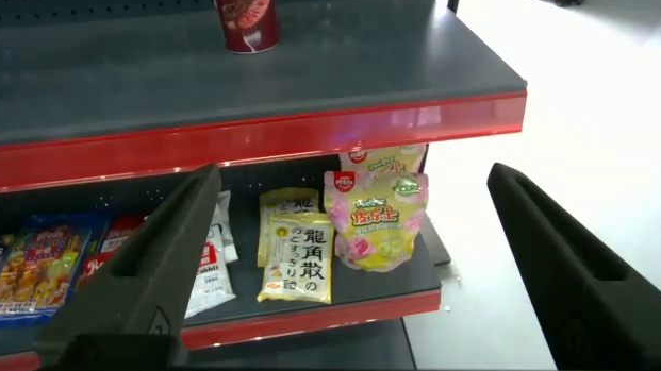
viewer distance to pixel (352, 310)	0.647 m
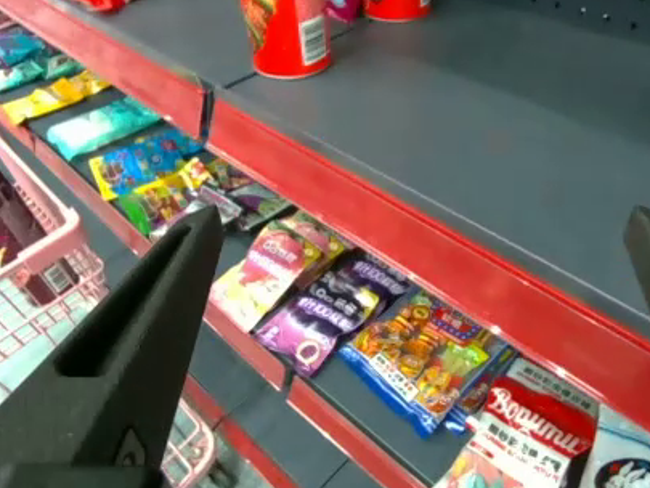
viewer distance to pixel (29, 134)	1.187 m
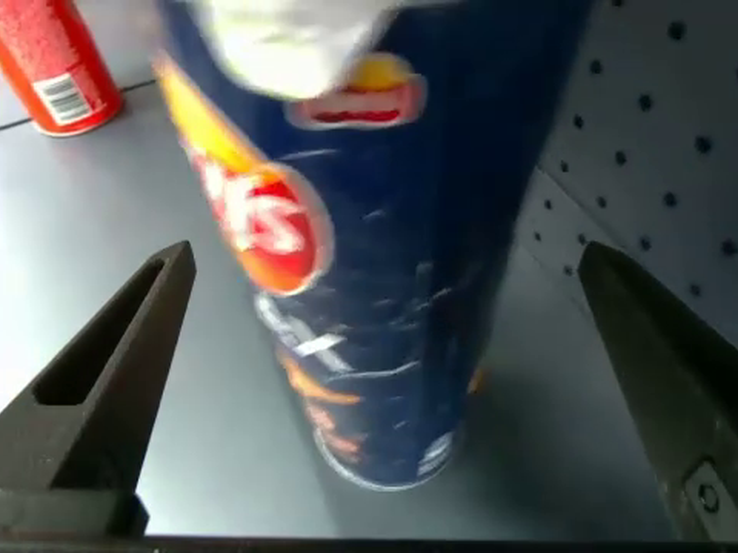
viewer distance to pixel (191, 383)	0.238 m
